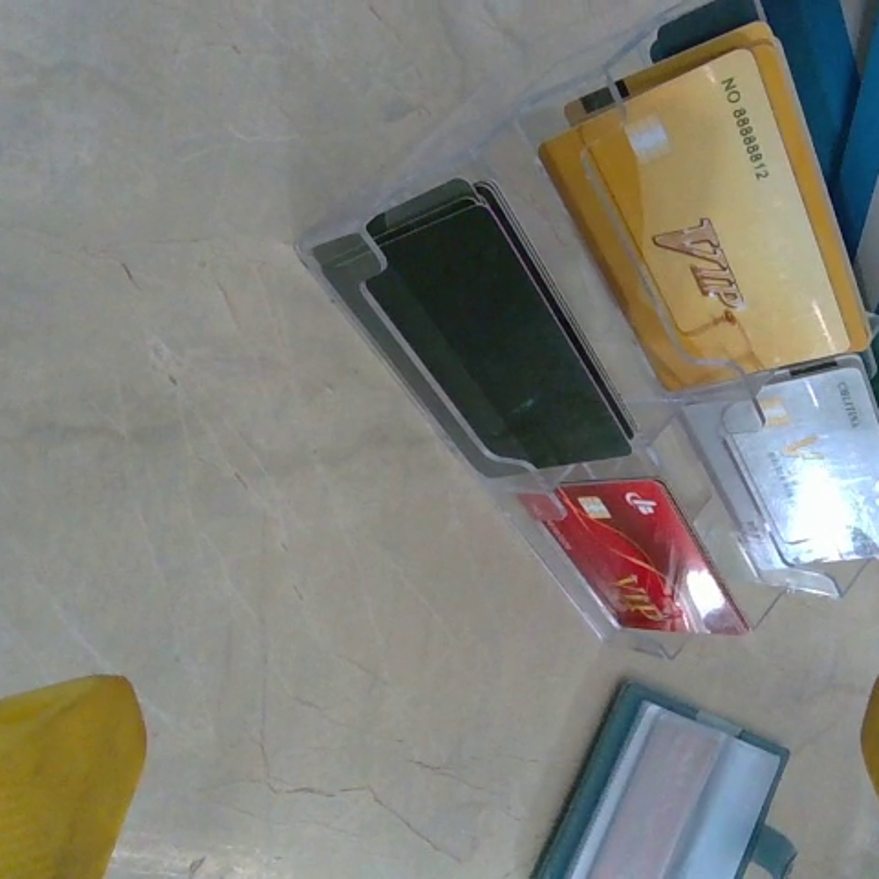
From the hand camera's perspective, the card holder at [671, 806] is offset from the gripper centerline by 8.7 in down.
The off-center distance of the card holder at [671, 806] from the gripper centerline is 3.1 in right.
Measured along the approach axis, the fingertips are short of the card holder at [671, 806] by 6.0 in.
